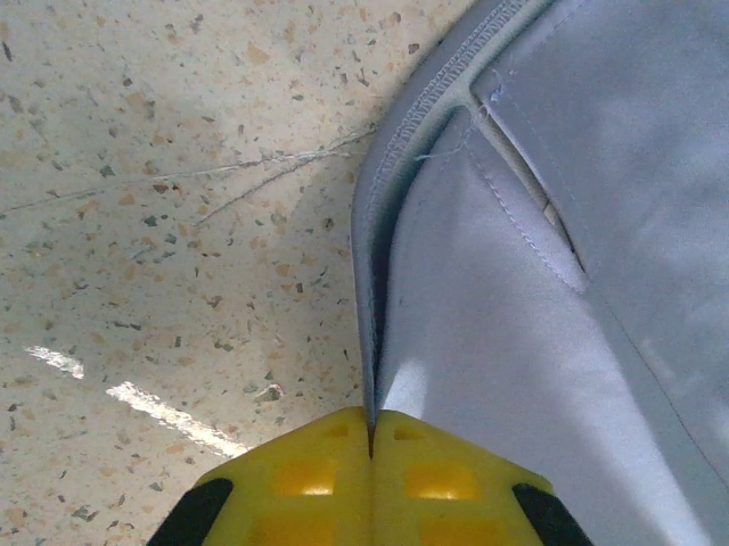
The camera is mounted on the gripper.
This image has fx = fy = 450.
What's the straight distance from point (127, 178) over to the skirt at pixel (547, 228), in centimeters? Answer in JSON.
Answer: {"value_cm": 13.0}
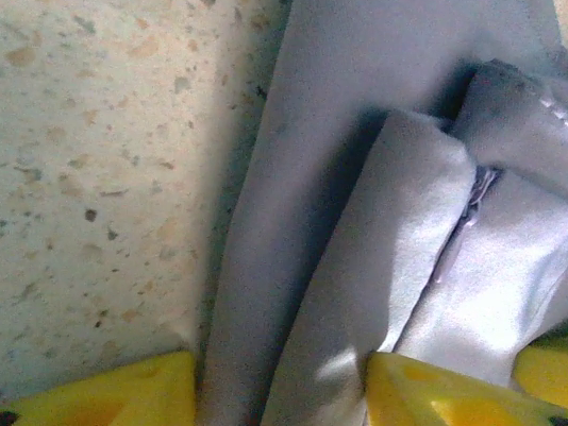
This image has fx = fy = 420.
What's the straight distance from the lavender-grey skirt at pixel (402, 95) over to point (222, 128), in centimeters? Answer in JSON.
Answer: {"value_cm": 3.8}
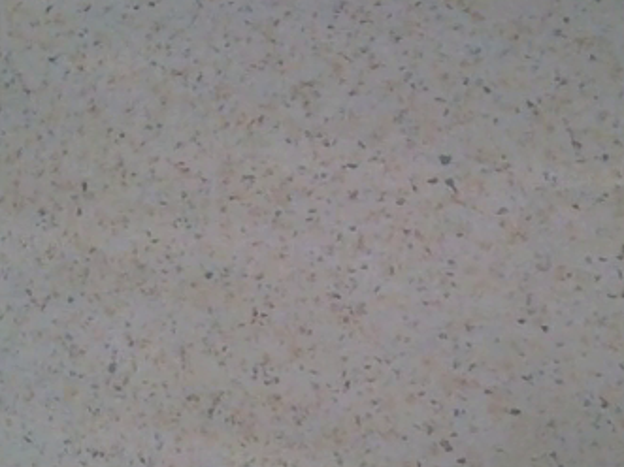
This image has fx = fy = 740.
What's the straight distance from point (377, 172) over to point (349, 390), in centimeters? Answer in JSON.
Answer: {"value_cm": 8.4}
